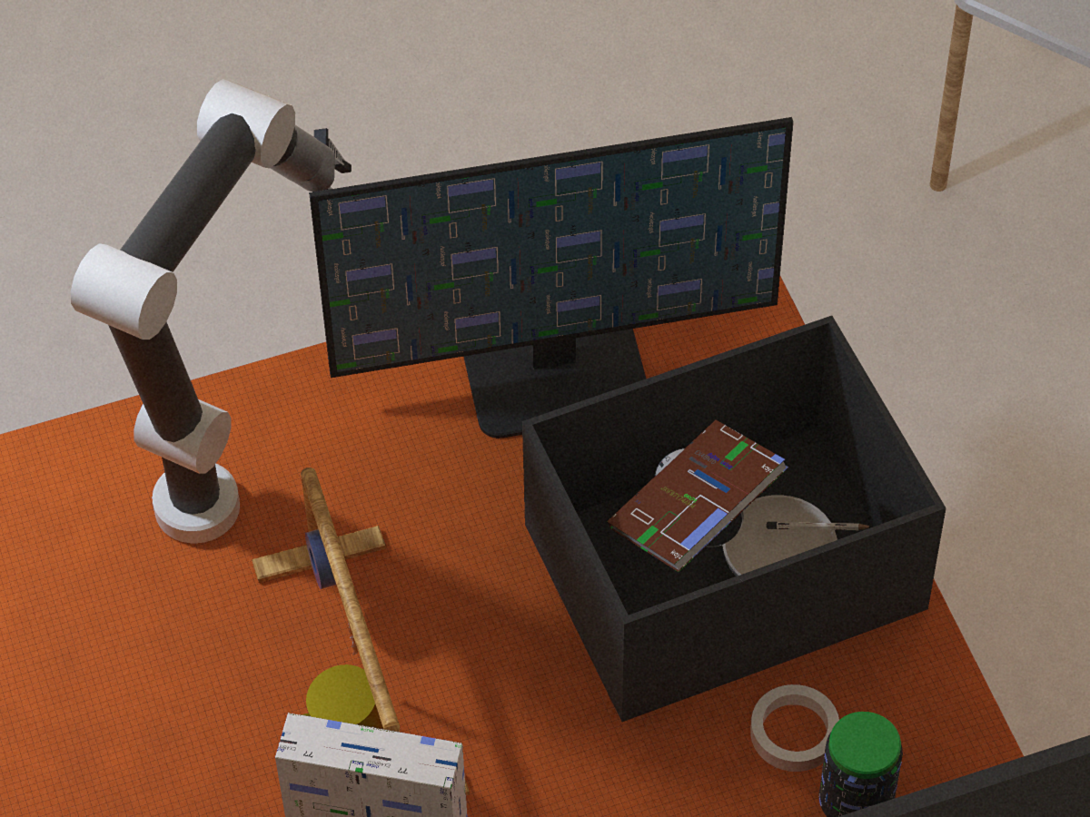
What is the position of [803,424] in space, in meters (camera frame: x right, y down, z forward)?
(0.322, 0.020, 3.745)

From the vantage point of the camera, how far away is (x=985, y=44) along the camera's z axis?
200.73 inches

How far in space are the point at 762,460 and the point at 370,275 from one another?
1.705ft

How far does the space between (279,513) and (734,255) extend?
64.2 cm

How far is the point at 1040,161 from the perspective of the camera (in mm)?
4949

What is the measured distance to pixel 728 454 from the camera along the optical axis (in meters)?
3.493

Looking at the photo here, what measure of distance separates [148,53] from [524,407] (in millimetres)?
1596

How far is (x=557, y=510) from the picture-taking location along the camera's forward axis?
348.4 centimetres

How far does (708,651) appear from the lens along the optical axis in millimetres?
3474

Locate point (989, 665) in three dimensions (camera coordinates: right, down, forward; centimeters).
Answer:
(64.9, 37.6, 439.2)

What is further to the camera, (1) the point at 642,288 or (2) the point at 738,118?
(2) the point at 738,118

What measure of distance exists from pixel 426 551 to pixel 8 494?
526mm

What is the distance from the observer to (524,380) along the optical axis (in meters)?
3.801

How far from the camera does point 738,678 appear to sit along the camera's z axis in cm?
355.5

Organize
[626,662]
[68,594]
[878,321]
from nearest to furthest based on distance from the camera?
1. [626,662]
2. [68,594]
3. [878,321]

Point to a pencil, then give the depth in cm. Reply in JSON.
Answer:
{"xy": [816, 526], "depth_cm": 361.5}

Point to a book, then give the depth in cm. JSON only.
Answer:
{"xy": [697, 495], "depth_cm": 346.7}

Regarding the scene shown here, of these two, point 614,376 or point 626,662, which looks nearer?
point 626,662

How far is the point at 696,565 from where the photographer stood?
143.56 inches
